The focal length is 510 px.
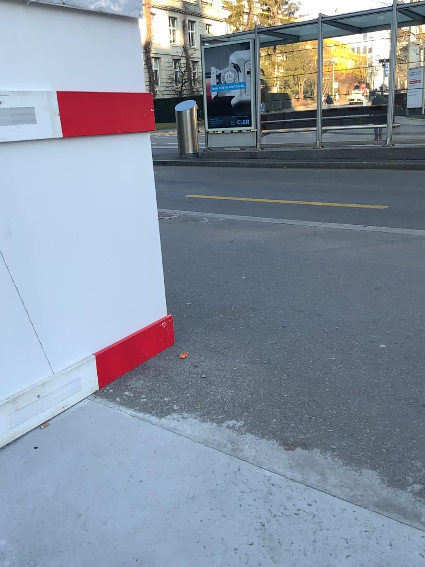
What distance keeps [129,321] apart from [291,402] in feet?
2.43

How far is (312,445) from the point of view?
63.3 inches

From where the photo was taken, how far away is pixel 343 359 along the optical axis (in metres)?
2.17

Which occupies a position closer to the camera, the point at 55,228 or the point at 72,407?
the point at 55,228

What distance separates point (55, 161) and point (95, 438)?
3.07 feet

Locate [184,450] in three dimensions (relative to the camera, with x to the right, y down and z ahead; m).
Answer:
(-0.09, 0.53, 1.63)

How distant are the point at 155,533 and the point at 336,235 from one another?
3.48 m

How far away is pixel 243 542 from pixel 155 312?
1178mm

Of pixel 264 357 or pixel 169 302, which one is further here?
pixel 169 302

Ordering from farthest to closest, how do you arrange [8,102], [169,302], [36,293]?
[169,302]
[36,293]
[8,102]

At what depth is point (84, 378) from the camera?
75.7 inches

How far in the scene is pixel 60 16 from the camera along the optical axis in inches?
64.0

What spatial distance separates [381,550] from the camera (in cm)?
121

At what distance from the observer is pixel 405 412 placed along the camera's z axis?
1.75m

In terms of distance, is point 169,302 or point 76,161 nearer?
point 76,161

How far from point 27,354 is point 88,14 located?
1.18 m

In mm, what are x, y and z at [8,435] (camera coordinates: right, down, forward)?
(-668, 497, 1662)

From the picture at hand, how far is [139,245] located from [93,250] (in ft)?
0.83

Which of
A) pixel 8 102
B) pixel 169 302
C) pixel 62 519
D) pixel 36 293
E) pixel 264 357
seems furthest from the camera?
pixel 169 302

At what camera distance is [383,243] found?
408 centimetres

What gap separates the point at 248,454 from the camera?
1.59 m

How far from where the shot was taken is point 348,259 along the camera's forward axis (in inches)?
144

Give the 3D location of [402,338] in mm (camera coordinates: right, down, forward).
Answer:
(880, 253, 2344)
